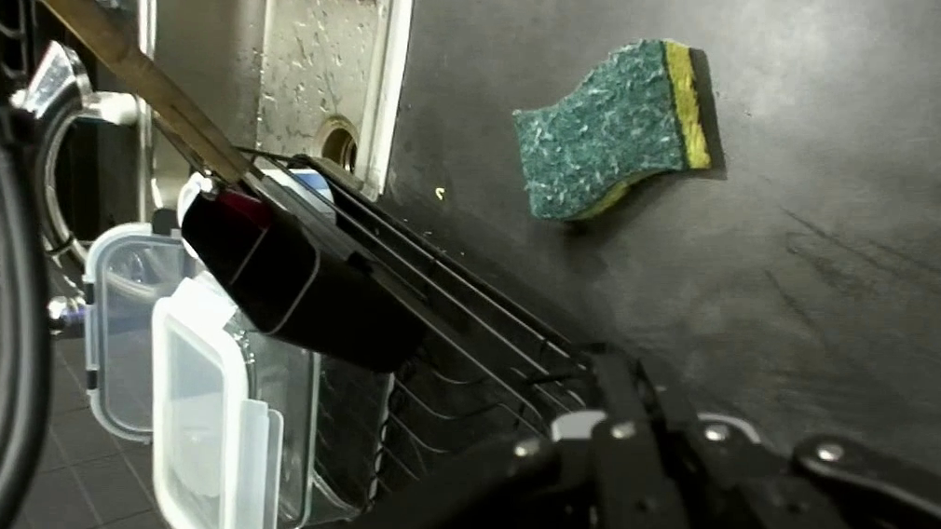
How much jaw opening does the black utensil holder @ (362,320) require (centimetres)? around 5.4 centimetres
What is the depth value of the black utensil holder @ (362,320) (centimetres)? around 37.8 centimetres
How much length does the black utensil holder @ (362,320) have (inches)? around 7.0 inches
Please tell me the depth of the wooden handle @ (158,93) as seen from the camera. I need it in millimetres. around 287 millimetres
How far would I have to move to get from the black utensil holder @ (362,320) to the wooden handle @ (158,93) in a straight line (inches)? around 5.7 inches
